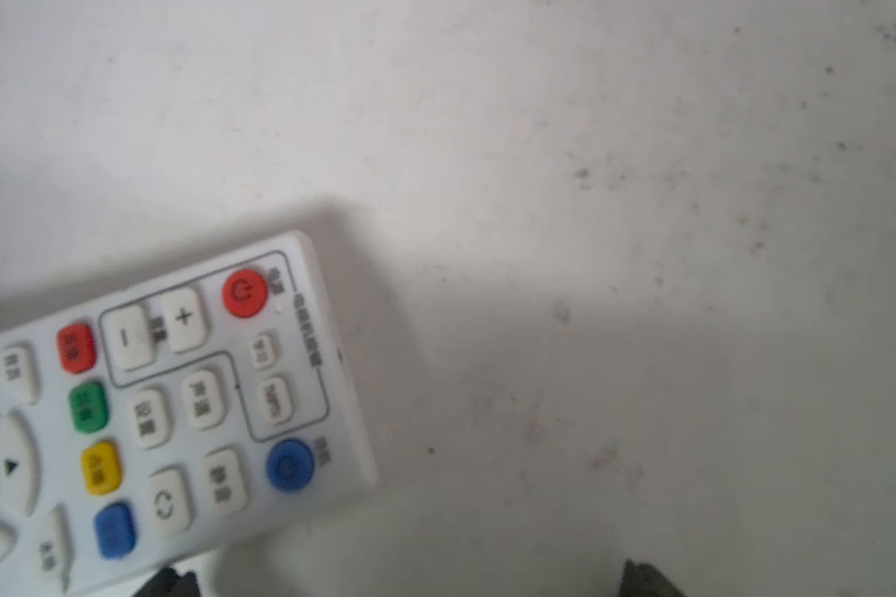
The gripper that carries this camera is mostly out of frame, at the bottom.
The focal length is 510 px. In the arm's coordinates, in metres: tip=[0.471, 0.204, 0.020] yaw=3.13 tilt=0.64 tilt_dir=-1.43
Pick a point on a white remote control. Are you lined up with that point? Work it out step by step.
White remote control: pixel (141, 428)
Spot straight below the gripper: (405, 576)
Gap right in the image ≈ -0.046 m
Gap up in the image ≈ 0.028 m
Image right, in the arm's axes = (cos(yaw), sin(yaw)) = (cos(3.13), sin(3.13)) = (-1.000, 0.012)
Image up, in the arm's axes = (-sin(yaw), cos(yaw)) = (-0.012, -1.000)
Move = gap right × image right + gap up × image up = -0.046 × (-1.000, 0.012) + 0.028 × (-0.012, -1.000) = (0.046, -0.029) m
New position = tip + move = (0.471, 0.204) + (0.046, -0.029) = (0.517, 0.175) m
Distance to move = √(0.046² + (-0.029)²) = 0.054 m
Lined up (within 0.02 m)? 0.054 ≥ 0.02, so no
